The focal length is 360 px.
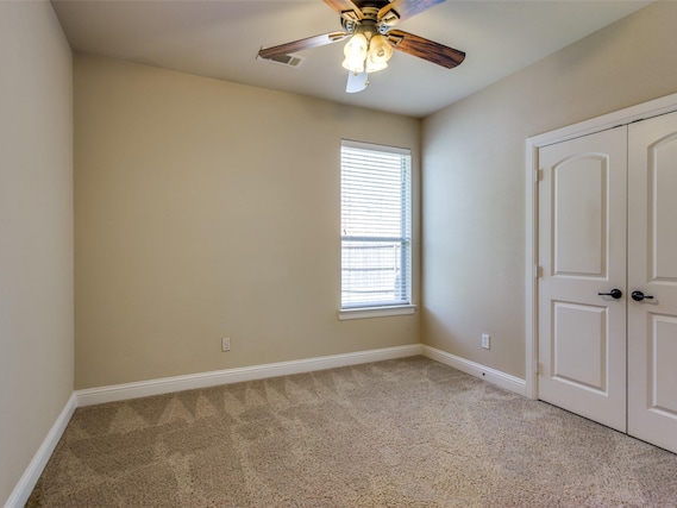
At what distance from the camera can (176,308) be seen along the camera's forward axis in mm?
3079

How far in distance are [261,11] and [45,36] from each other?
1.30 m

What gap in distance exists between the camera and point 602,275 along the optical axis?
100.0 inches

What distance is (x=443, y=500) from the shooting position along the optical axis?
1767 mm

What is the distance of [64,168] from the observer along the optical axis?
2.52 metres

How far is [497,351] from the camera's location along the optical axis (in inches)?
129

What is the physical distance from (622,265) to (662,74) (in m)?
1.21

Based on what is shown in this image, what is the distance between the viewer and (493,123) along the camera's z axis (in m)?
3.31

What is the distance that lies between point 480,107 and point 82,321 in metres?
3.94

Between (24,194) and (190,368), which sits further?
(190,368)

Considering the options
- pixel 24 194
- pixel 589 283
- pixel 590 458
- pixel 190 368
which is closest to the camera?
pixel 24 194

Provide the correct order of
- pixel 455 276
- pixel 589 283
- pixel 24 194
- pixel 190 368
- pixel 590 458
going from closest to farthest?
1. pixel 24 194
2. pixel 590 458
3. pixel 589 283
4. pixel 190 368
5. pixel 455 276

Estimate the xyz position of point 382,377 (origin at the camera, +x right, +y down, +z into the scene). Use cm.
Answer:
(42, 120, 345)

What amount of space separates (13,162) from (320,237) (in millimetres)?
2435

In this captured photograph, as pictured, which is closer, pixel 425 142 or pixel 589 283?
pixel 589 283

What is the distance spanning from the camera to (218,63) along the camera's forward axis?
9.61 feet

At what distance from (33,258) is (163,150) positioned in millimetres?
1451

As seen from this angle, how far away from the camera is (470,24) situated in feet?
7.91

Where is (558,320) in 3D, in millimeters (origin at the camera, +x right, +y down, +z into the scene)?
(1727, 523, 2821)

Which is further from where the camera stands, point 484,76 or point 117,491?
point 484,76

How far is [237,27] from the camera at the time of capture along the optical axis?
8.05 feet

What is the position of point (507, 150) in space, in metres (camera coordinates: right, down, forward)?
(1.50, -0.92, 3.18)

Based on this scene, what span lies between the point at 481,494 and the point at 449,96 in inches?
131
